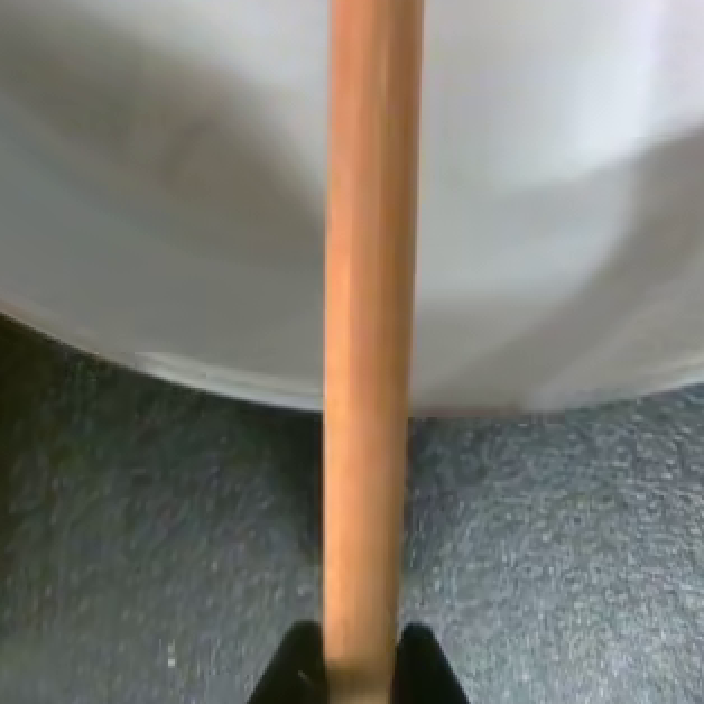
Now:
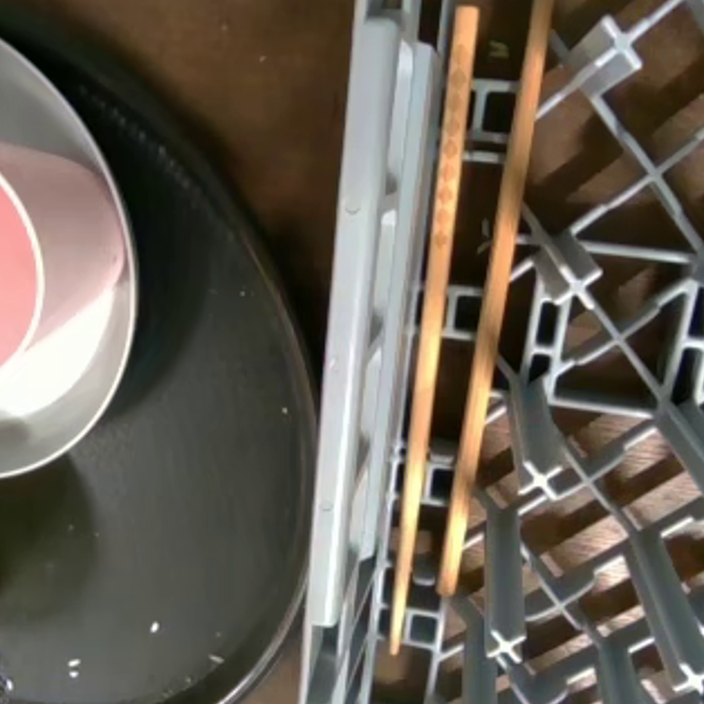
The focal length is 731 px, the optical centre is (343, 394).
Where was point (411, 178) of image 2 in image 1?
out of view
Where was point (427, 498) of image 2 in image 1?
out of view
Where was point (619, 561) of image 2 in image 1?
out of view
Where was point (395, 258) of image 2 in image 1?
out of view
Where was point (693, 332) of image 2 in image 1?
out of view
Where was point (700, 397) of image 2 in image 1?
out of view
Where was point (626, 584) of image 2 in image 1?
out of view
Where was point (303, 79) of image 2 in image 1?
out of view
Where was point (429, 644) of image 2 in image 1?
out of view
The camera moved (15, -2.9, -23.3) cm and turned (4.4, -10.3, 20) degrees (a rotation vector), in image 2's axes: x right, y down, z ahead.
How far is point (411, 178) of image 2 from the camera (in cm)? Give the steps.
Same point in image 1: out of view, so can't triangulate
Depth ≈ 20.7 cm
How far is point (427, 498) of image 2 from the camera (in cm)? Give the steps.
Same point in image 1: out of view, so can't triangulate
Depth ≈ 28.3 cm
